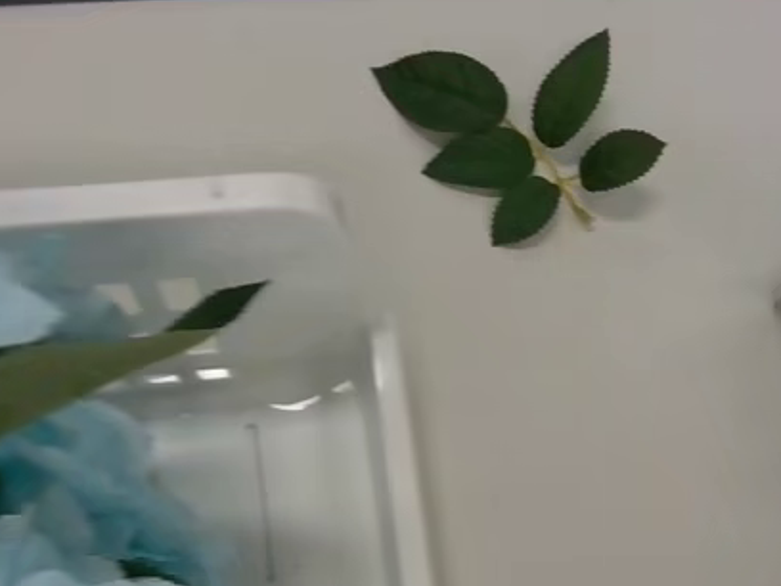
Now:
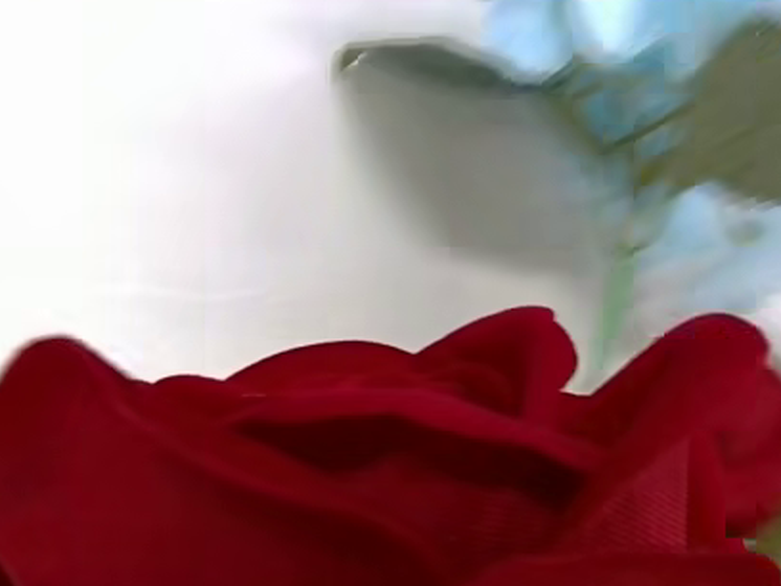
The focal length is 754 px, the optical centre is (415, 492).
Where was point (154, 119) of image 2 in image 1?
[670, 353]
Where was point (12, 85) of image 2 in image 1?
[587, 352]
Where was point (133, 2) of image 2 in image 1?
[642, 283]
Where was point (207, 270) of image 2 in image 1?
[725, 445]
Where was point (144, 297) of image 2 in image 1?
[691, 471]
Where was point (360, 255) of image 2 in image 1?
out of view
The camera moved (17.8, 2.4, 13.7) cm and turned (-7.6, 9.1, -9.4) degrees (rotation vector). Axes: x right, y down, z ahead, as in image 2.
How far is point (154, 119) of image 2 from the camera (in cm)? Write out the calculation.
Same point in image 1: (670, 353)
Lens distortion: small
With the camera's turn undone = (670, 353) rotated by (7.6, -9.1, 9.4) degrees = (575, 289)
Disparity in x = 575 - 154 = 421 px
Pixels from centre = 575 - 415 = 160 px
Depth = (focal length * move right - pixels from centre * move ahead) / disparity = (754 * 17.8 - 160 * 13.7) / 421 = (13421.2 - 2192) / 421 = 11229.2 / 421 = 26.7 cm
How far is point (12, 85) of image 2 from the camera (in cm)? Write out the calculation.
Same point in image 1: (587, 352)
Lens distortion: small
With the camera's turn undone = (587, 352) rotated by (7.6, -9.1, 9.4) degrees = (497, 271)
Disparity in x = 497 - 12 = 485 px
Pixels from centre = 497 - 415 = 82 px
Depth = (focal length * move right - pixels from centre * move ahead) / disparity = (754 * 17.8 - 82 * 13.7) / 485 = (13421.2 - 1123.4) / 485 = 12297.8 / 485 = 25.4 cm
